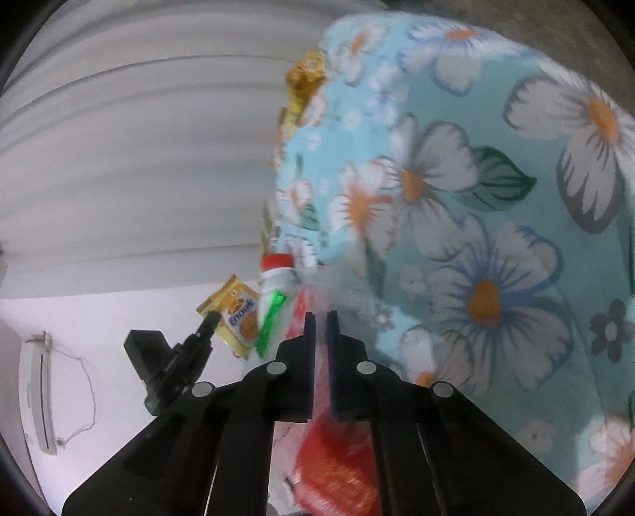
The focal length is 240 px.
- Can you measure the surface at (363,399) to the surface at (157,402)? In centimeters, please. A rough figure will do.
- 30 centimeters
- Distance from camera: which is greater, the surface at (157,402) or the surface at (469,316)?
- The surface at (157,402)
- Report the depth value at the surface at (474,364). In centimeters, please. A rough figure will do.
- 8 centimeters
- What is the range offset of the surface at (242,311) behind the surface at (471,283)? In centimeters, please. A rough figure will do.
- 23 centimeters
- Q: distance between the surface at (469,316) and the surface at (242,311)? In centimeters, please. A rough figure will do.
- 29 centimeters
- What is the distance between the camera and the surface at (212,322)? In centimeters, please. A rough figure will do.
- 30 centimeters
